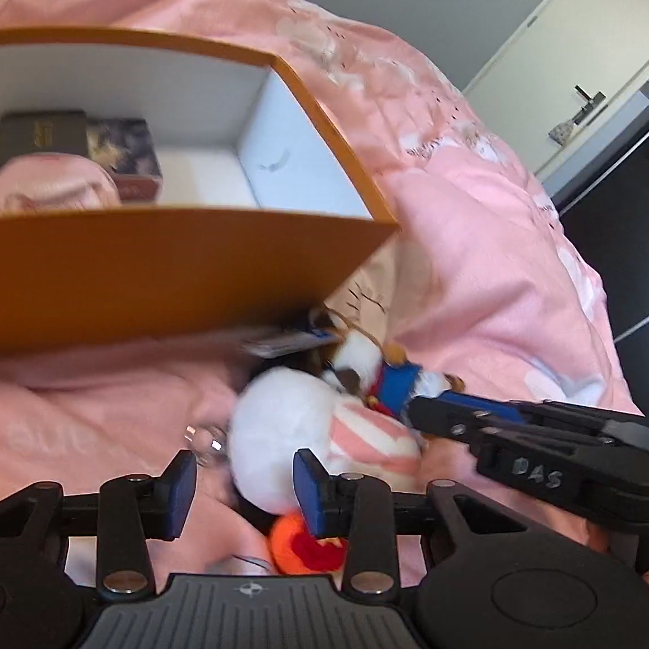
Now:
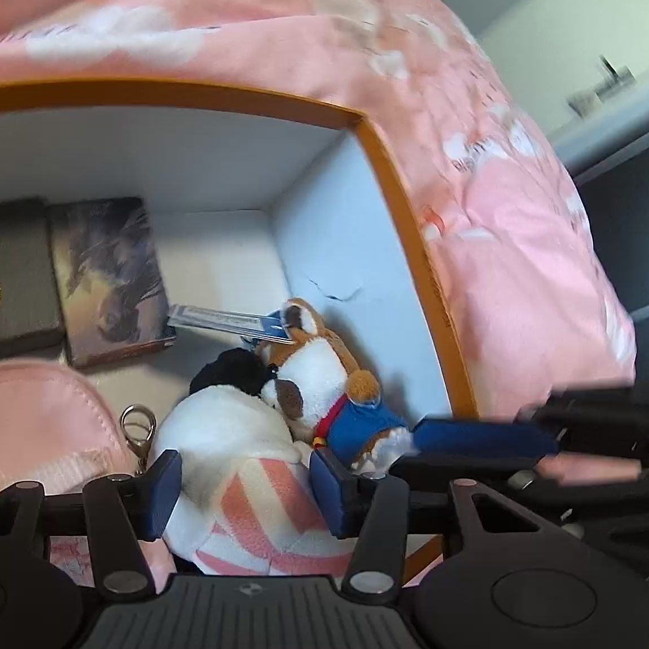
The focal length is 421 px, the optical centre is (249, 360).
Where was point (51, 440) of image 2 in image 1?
[70, 178]
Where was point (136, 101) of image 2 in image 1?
[144, 46]
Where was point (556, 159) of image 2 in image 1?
[524, 169]
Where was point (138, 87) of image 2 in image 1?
[145, 37]
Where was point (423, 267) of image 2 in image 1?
[322, 122]
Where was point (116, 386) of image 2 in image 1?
hidden
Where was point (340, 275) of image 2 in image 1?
[279, 159]
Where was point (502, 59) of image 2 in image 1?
[487, 106]
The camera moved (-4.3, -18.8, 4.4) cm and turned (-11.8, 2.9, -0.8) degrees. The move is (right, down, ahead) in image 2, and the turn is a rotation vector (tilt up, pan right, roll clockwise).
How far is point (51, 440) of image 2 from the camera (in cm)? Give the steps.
In image 1: (70, 178)
Lens distortion: too large to triangulate
Depth by eye ≈ 14.8 cm
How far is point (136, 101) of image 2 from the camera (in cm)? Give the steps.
In image 1: (144, 46)
Lens distortion: too large to triangulate
Depth by eye ≈ 15.6 cm
